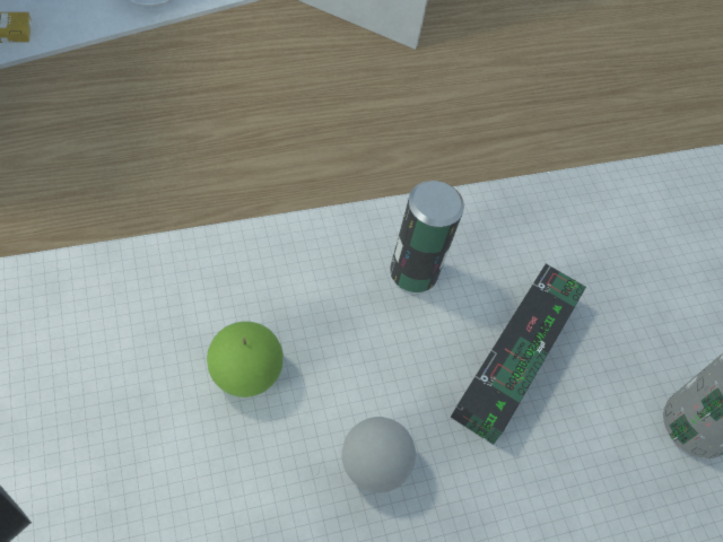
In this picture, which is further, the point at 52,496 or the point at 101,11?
the point at 101,11

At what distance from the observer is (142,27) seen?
2.013 m

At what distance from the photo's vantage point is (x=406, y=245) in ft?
2.516

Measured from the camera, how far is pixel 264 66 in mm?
2007

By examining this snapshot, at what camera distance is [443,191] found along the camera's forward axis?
736 millimetres

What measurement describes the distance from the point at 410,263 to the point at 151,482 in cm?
32.0

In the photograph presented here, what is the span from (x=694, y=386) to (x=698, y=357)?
112 millimetres

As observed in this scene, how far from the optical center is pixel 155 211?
5.713 feet

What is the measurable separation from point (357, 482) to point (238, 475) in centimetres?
11.2

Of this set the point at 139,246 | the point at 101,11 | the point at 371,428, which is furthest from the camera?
the point at 101,11

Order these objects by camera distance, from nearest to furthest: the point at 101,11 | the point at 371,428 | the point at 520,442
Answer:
the point at 371,428 < the point at 520,442 < the point at 101,11

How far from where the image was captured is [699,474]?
761 mm

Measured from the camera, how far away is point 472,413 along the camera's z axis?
729mm

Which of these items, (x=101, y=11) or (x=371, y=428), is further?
(x=101, y=11)

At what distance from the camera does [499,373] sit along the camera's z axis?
2.472 ft

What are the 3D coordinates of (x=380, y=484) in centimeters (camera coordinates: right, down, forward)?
(1.6, 18.5, 67.5)

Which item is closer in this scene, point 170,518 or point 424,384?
point 170,518

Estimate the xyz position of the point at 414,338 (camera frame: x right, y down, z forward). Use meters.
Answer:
(0.054, 0.069, 0.803)

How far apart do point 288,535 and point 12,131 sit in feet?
4.788

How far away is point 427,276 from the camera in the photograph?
0.798m

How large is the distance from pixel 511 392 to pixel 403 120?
4.317ft

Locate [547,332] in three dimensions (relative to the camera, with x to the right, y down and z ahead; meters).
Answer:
(0.187, 0.062, 0.782)

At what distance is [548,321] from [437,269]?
123mm
